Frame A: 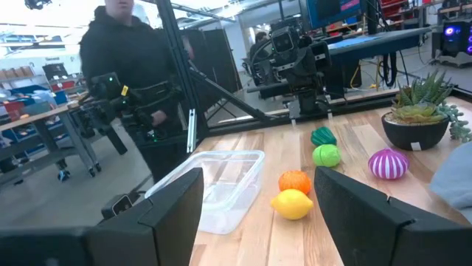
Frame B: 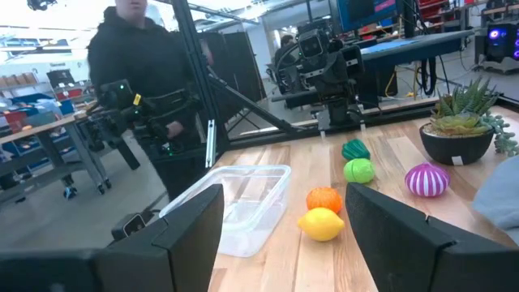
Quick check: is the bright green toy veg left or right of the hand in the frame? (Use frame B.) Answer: right
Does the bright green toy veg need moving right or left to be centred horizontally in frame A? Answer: left
